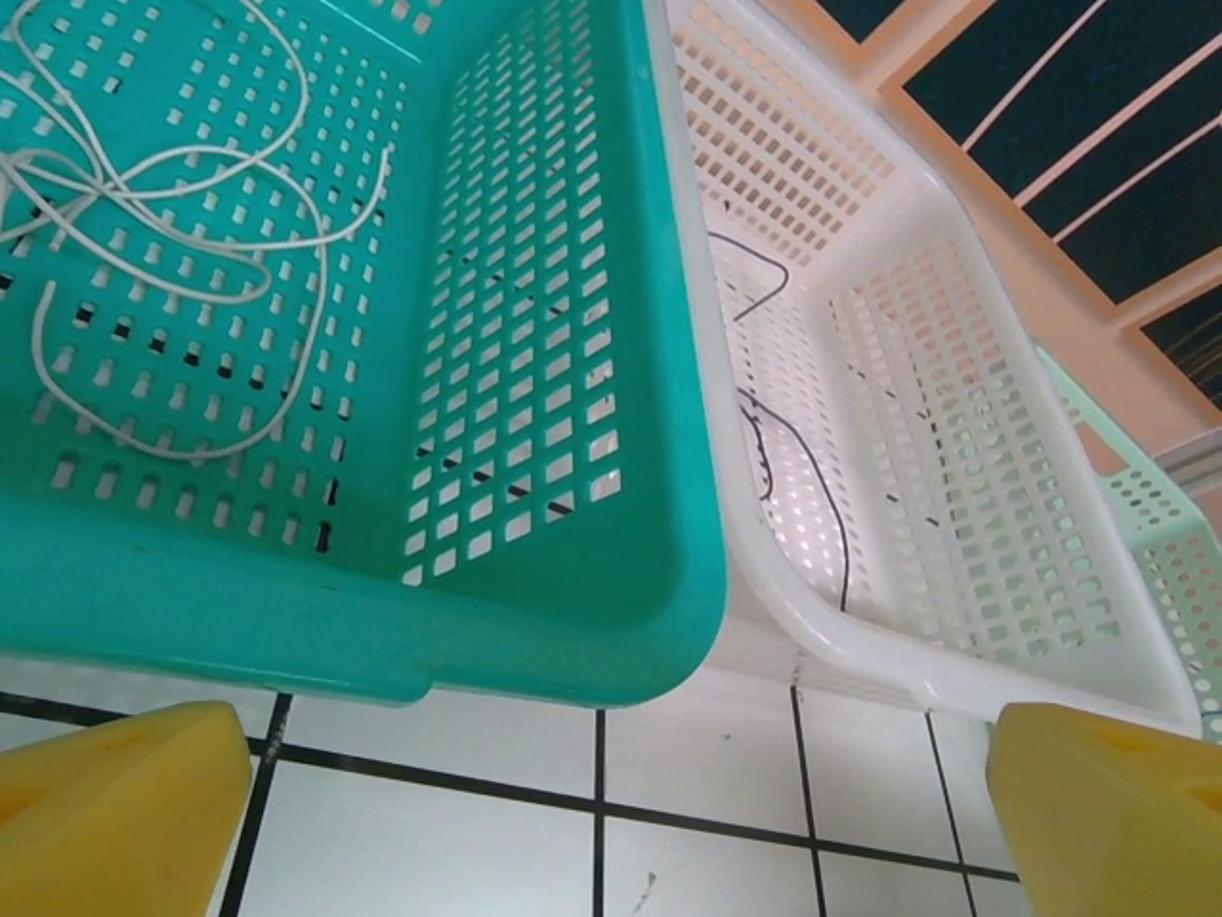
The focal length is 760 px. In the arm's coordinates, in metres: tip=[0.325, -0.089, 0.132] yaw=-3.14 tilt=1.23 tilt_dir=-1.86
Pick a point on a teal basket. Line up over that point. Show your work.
Teal basket: at (384, 633)
Where the gripper would land: (277, 875)
Gap right in the picture ≈ -0.025 m (measured in the arm's xy plane; from this camera angle, the point appears right of the landing spot)
Gap up in the picture ≈ 0.013 m
Picture right, in the arm's axes = (cos(yaw), sin(yaw)) = (cos(-3.14), sin(-3.14)) = (-1.000, -0.002)
Picture up, in the arm's axes = (-sin(yaw), cos(yaw)) = (0.002, -1.000)
Move = gap right · picture right + gap up · picture up = -0.025 · (-1.000, -0.002) + 0.013 · (0.002, -1.000) = (0.025, -0.013) m
New position = tip + move = (0.325, -0.089) + (0.025, -0.013) = (0.350, -0.102) m
Length of the move = √(0.025² + (-0.013)²) = 0.028 m
Lined up already (within 0.02 m)? 0.028 ≥ 0.02, so no
